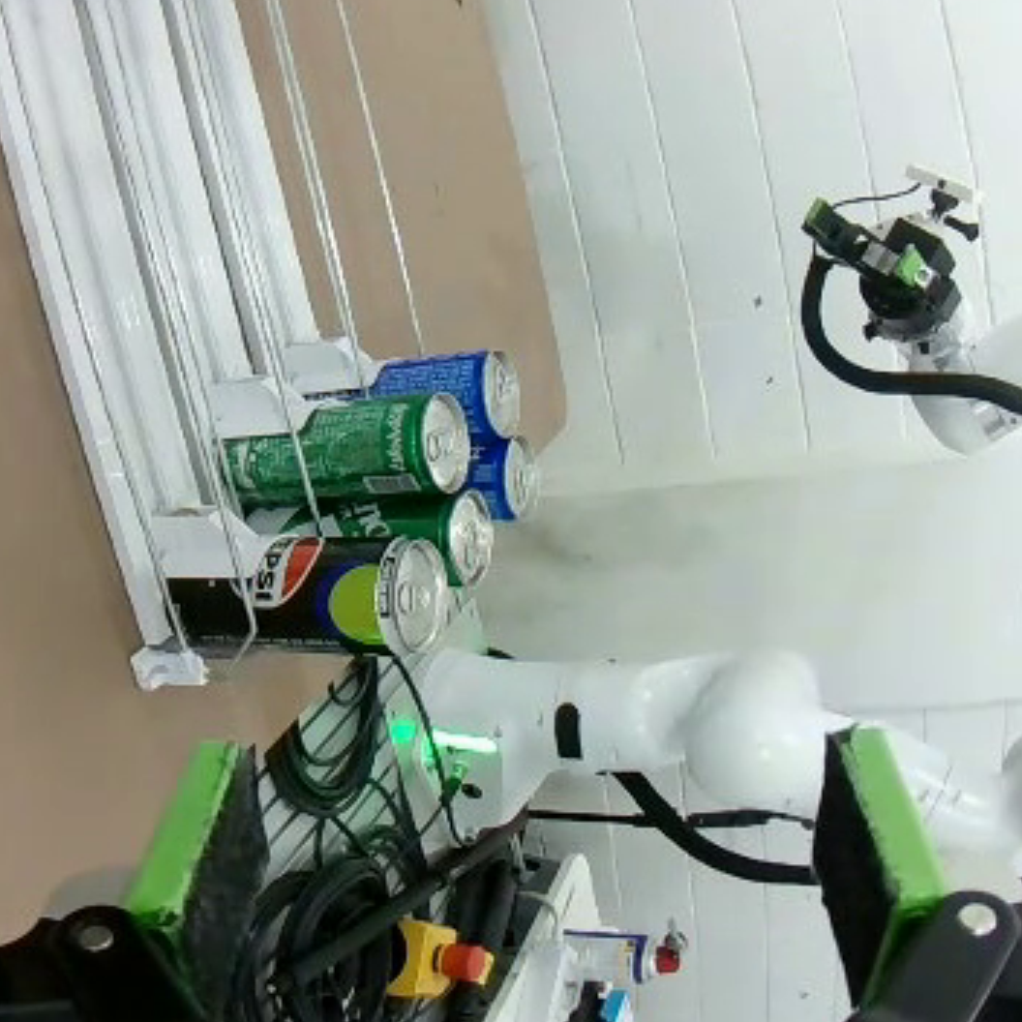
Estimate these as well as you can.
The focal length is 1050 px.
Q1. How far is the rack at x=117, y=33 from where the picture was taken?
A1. 0.524 m.

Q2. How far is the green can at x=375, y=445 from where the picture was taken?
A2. 0.517 m.

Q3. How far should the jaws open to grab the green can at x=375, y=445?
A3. 0.046 m.

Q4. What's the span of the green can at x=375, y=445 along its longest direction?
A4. 0.130 m.

